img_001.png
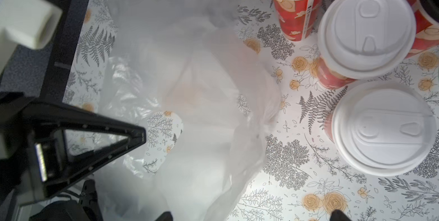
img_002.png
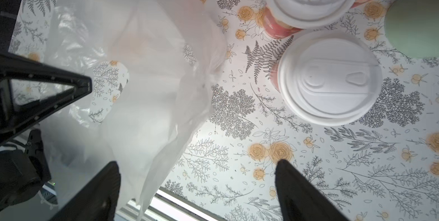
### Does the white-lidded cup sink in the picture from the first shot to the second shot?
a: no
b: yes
a

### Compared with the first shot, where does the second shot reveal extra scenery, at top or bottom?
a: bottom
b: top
a

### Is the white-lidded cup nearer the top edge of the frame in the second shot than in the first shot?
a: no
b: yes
b

